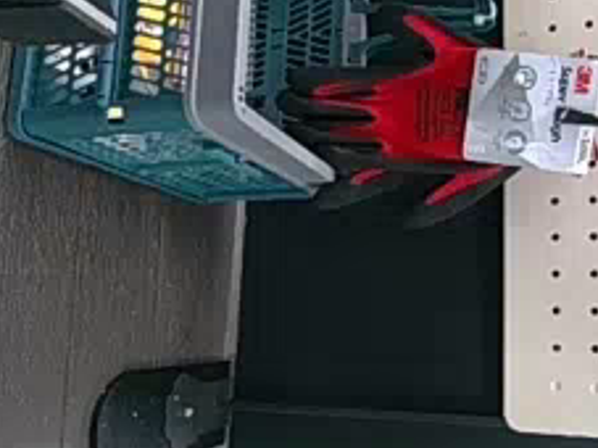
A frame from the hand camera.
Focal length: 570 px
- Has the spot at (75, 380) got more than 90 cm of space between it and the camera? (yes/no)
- no
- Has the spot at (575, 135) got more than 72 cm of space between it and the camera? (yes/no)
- no
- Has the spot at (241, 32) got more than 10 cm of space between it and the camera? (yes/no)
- yes
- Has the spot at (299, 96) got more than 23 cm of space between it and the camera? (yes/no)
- yes
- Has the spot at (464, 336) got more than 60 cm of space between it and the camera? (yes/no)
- no
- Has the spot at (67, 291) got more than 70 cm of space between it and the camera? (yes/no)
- no
